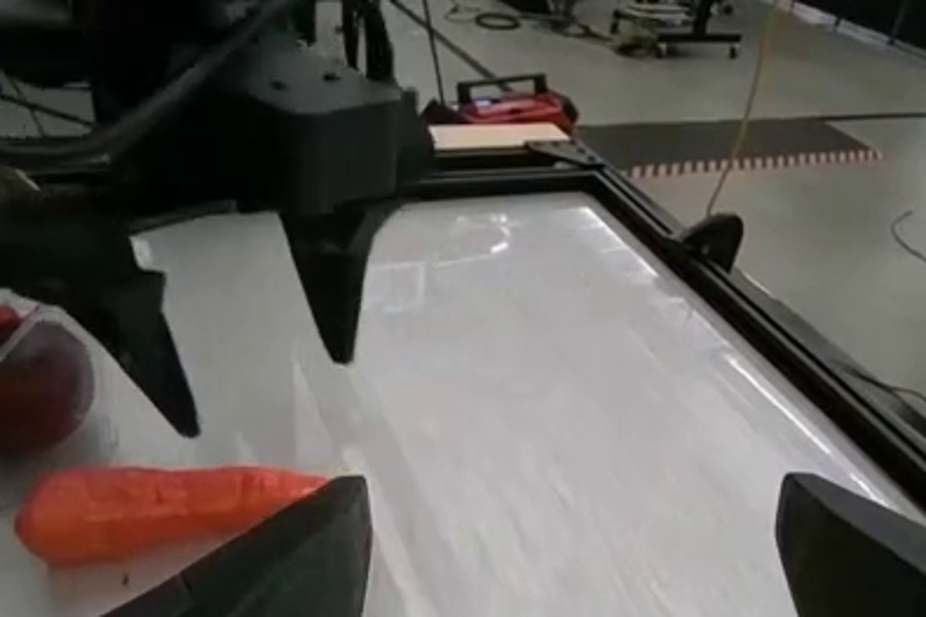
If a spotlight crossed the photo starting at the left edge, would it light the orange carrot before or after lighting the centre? Before
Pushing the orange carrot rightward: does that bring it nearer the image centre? Yes
